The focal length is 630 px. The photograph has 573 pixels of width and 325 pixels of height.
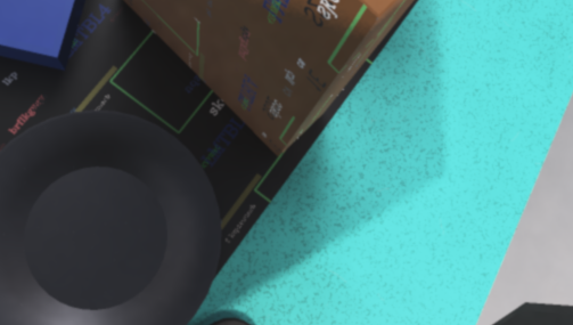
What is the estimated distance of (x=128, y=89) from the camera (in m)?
0.530

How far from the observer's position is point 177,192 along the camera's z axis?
510mm

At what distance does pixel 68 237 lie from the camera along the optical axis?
0.497m

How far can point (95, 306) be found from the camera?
49.2cm
